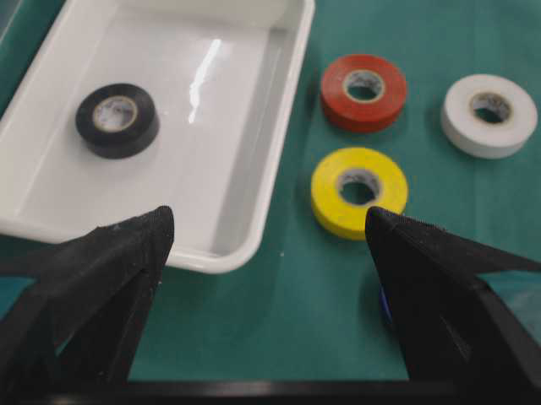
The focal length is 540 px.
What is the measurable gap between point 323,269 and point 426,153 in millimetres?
139

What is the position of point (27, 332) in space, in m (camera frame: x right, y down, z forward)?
(-0.039, 0.023, 0.090)

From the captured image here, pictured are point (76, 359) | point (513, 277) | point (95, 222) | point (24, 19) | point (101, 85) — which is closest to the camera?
point (513, 277)

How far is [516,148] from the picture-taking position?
0.44 metres

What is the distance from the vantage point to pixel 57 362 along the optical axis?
0.10 meters

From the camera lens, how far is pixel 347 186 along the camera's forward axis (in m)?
0.44

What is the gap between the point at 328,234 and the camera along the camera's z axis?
419 millimetres

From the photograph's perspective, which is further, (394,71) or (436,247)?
(394,71)

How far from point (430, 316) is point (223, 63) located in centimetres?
41.2

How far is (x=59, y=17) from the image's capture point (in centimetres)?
48.7

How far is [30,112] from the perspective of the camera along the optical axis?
17.53 inches

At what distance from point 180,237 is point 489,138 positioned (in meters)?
0.26

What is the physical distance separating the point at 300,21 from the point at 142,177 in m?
0.19

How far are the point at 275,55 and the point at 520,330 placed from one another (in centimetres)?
44.9

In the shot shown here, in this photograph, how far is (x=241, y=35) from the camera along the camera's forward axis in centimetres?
52.0

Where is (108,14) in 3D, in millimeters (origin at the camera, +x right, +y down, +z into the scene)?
(-153, -182, 531)

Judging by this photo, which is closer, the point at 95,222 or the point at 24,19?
the point at 95,222

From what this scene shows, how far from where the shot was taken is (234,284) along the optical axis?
0.40 meters

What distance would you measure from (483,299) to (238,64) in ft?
1.44

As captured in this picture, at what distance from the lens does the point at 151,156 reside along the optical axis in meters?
0.45

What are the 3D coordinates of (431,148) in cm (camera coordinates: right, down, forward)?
(14.3, -4.2, 45.6)

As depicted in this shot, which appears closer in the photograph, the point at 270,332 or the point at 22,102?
the point at 270,332

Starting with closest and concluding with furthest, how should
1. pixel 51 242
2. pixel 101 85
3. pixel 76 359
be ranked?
1. pixel 76 359
2. pixel 51 242
3. pixel 101 85
